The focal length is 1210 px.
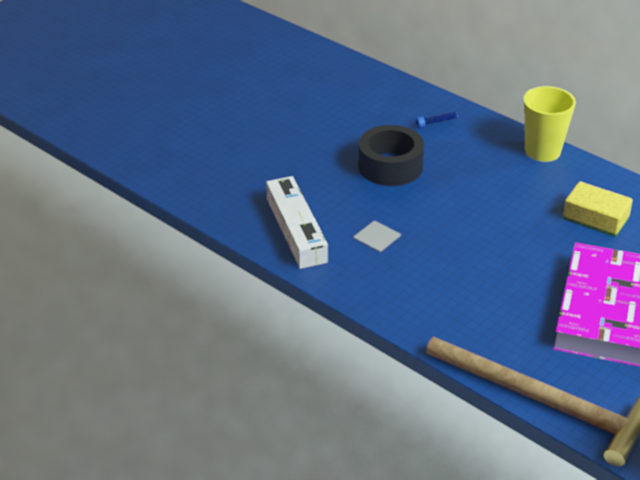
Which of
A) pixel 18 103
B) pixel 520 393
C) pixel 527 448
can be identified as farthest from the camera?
pixel 527 448

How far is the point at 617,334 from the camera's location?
5.409 feet

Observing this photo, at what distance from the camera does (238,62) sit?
2270 millimetres

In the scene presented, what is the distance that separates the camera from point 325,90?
7.196 ft

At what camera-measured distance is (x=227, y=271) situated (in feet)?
10.461

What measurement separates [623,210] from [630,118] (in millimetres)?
537

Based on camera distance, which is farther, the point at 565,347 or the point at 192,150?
the point at 192,150

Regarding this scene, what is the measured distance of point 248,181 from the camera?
6.501 ft

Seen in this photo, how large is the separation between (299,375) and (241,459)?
11.32 inches

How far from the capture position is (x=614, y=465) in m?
1.515

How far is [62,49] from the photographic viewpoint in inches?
91.00

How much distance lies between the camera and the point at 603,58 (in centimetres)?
230.9

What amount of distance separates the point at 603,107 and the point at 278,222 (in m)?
0.814

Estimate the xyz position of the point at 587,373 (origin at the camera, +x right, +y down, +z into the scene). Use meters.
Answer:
(0.363, 0.181, 1.640)

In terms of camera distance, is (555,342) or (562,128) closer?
(555,342)

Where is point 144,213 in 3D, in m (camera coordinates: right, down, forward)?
(-0.491, -0.074, 3.382)

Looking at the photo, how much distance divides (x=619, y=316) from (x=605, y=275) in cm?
8.6
